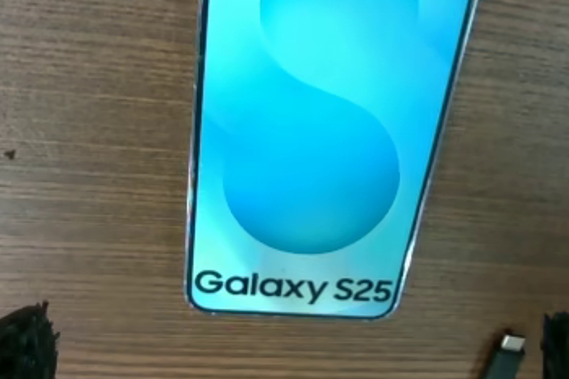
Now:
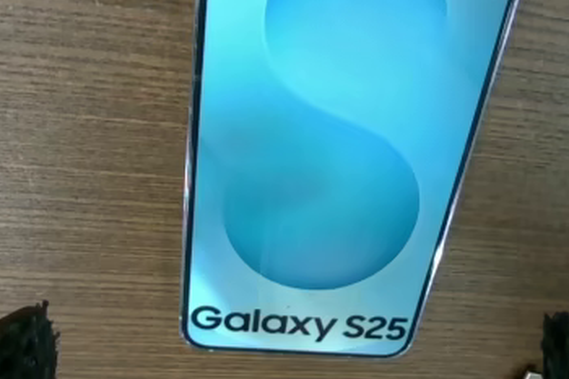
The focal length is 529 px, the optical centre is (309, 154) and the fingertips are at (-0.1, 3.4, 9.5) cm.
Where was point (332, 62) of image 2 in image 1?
[320, 43]
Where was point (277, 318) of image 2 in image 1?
[273, 281]
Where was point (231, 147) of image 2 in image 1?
[232, 120]
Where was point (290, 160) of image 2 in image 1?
[284, 132]
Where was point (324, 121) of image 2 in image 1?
[314, 96]
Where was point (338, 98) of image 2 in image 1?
[326, 76]
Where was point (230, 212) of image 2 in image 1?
[230, 181]
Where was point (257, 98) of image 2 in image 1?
[255, 76]
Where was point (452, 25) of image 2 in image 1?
[423, 10]
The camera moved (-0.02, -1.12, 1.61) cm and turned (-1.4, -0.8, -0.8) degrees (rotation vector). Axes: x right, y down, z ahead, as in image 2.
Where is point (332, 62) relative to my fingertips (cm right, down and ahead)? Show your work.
Match in image 1: (320, 43)
Lens distortion: small
Corrected for the turn = (320, 43) rotated by (1.4, 0.8, 0.8) degrees = (329, 30)
Parallax in y = 30 - 62 = -32 px
Pixels from centre = 30 - 154 = -124 px
Depth = (focal length · move down - pixels from centre · move ahead) / parallax = (529 · (-1.12) - (-124) · 1.61) / (-32) = (-592.48 - (-199.64)) / (-32) = -392.84 / (-32) = 12.3 cm
Right of the camera = (x - centre x) · depth / focal length = (332 - 309) · 12.3 / 529 = 0.5 cm
Down from the camera = (y - centre y) · depth / focal length = (62 - 154) · 12.3 / 529 = -2.1 cm
From the fingertips = (right, down, depth) - fingertips = (0.5, -2.1, 12.3) - (-0.1, 3.4, 9.5) = (0.6, -5.5, 2.8) cm
Between the fingers? no
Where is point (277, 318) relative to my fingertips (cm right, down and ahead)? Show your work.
Match in image 1: (273, 281)
Lens distortion: small
Corrected for the turn = (273, 281) rotated by (1.4, 0.8, 0.8) degrees = (279, 267)
Parallax in y = 267 - 318 = -51 px
Pixels from centre = 267 - 154 = 113 px
Depth = (focal length · move down - pixels from centre · move ahead) / parallax = (529 · (-1.12) - 113 · 1.61) / (-51) = (-592.48 - 181.93) / (-51) = -774.41 / (-51) = 15.2 cm
Right of the camera = (x - centre x) · depth / focal length = (277 - 309) · 15.2 / 529 = -0.9 cm
Down from the camera = (y - centre y) · depth / focal length = (318 - 154) · 15.2 / 529 = 4.7 cm
From the fingertips = (right, down, depth) - fingertips = (-0.9, 4.7, 15.2) - (-0.1, 3.4, 9.5) = (-0.8, 1.3, 5.7) cm
Between the fingers? no
